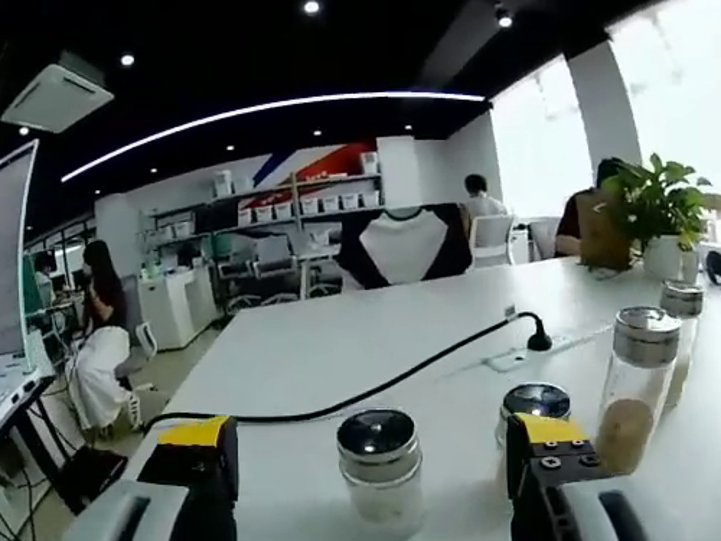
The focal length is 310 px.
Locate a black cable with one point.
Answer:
(379, 387)

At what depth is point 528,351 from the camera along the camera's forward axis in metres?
0.364

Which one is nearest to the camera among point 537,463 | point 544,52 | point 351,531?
point 537,463

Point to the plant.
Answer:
[656,211]

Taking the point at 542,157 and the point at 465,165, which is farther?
the point at 465,165

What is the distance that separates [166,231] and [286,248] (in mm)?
2366

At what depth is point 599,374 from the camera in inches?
10.44

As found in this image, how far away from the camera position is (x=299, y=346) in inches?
20.30

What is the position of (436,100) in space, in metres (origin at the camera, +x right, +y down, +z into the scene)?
(1.125, -2.636, 4.041)

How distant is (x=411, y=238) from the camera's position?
1.067m

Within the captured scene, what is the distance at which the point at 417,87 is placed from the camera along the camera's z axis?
3.425 m

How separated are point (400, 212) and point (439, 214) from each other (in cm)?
14.6

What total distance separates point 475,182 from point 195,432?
2.772 metres

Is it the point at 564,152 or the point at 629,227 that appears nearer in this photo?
the point at 629,227

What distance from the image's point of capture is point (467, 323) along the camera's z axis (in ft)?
1.691

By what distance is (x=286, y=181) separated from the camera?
476.5cm

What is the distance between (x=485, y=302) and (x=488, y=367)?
0.313 m

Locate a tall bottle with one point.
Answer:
[636, 387]

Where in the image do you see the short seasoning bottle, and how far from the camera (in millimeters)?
[381,471], 126 millimeters

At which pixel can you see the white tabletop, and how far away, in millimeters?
(336,361), 440 millimeters

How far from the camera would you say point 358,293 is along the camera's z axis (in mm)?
885

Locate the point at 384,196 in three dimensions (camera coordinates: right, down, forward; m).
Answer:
(0.377, -1.193, 4.804)
